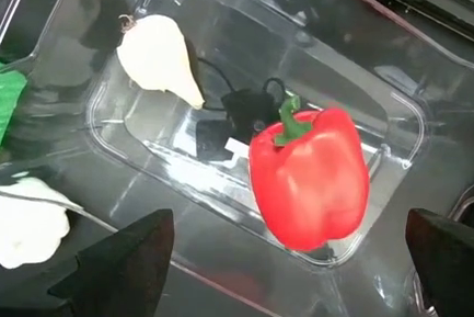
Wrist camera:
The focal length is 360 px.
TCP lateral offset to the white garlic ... Left: 78 millimeters
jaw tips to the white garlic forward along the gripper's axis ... 142 millimeters
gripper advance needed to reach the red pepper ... 88 millimeters
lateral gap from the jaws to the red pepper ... Right: 14 millimeters
